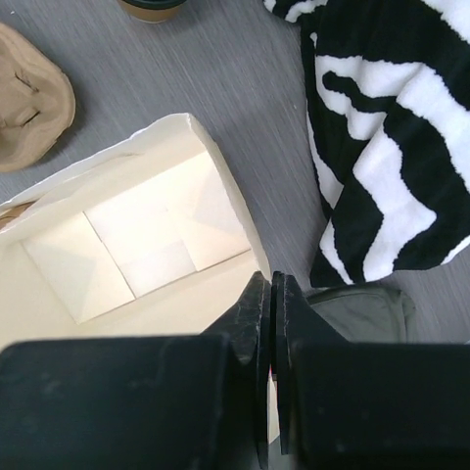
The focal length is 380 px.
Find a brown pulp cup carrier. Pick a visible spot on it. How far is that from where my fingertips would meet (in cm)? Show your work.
Where the fingertips would meet: at (276, 281), depth ~ 14.9 cm
Brown pulp cup carrier: at (22, 100), depth ~ 33.6 cm
Forward = object depth - fingertip depth = 33.6 - 14.9 = 18.7 cm
Right of the fingertips ~ -22.9 cm
Down from the fingertips ~ -13.7 cm
Total distance = sqrt(forward**2 + right**2 + down**2) = sqrt(18.7**2 + (-22.9)**2 + (-13.7)**2) = 32.6 cm
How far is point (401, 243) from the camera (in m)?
0.38
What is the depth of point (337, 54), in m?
0.32
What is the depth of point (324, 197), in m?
0.43
